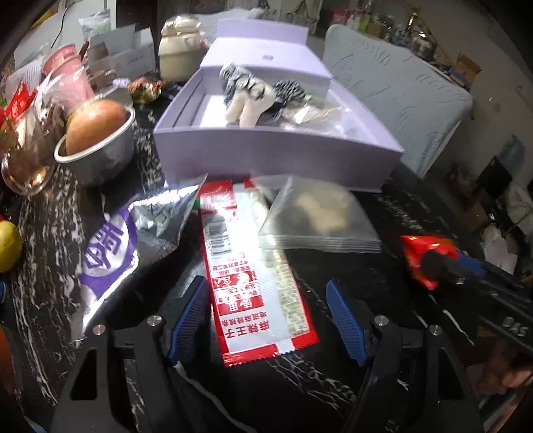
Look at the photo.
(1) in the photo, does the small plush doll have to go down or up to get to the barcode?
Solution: down
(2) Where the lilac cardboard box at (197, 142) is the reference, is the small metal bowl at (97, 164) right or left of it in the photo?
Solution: left
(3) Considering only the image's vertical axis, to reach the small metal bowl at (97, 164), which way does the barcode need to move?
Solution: up
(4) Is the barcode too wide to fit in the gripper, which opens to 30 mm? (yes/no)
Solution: No.
